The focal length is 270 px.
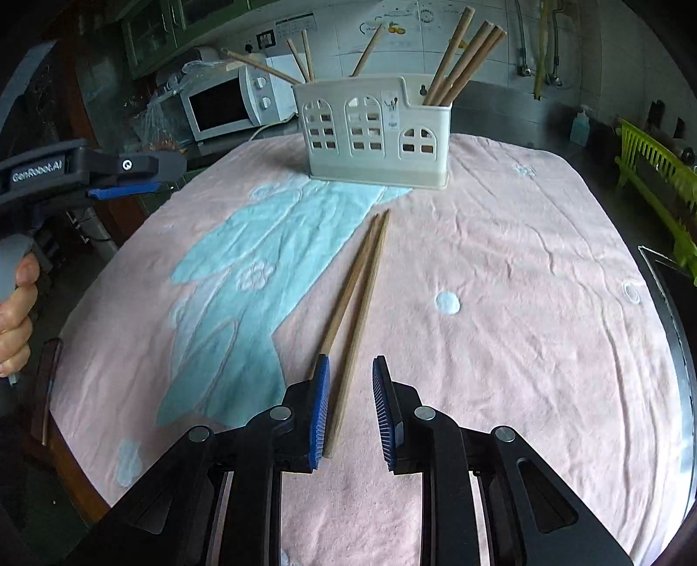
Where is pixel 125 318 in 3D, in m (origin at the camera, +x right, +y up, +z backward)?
(-0.257, -0.025, -0.231)

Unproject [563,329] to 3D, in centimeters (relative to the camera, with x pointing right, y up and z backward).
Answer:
(17.2, -2.6, -16.2)

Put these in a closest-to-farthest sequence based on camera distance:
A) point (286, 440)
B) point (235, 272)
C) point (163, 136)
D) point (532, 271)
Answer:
point (286, 440) < point (532, 271) < point (235, 272) < point (163, 136)

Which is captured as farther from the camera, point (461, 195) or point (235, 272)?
point (461, 195)

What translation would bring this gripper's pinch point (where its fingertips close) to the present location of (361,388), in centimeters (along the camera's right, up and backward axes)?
(0.8, -2.2, -3.4)

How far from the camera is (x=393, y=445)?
0.071m

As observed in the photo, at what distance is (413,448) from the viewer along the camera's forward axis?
0.224ft

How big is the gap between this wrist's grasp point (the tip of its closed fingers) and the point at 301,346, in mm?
69

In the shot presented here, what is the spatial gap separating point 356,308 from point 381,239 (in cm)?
8.0

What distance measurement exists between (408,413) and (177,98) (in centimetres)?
137.2

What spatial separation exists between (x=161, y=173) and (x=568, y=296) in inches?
12.47

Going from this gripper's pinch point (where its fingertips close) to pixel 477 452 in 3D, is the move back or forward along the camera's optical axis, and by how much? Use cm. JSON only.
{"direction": "back", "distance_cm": 6.5}

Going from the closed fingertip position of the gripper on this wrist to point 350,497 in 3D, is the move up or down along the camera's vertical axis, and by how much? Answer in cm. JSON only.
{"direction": "down", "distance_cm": 7.6}

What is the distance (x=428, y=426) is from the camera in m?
0.071

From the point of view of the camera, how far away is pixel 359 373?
170 mm

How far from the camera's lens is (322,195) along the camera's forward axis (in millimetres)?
321

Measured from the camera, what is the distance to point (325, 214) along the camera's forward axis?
29.0 centimetres

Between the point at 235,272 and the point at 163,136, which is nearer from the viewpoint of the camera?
the point at 235,272

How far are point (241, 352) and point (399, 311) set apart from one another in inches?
4.90

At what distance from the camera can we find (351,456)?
0.446ft

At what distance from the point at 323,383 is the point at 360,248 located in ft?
0.552

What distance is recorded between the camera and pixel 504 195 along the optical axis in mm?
286

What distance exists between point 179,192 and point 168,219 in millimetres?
124

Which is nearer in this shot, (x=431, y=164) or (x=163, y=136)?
(x=431, y=164)

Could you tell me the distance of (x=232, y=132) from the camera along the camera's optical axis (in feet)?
2.618

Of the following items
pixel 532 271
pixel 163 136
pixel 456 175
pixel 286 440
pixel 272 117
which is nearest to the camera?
pixel 286 440

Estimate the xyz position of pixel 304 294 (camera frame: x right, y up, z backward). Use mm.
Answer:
(-36, 2, -220)
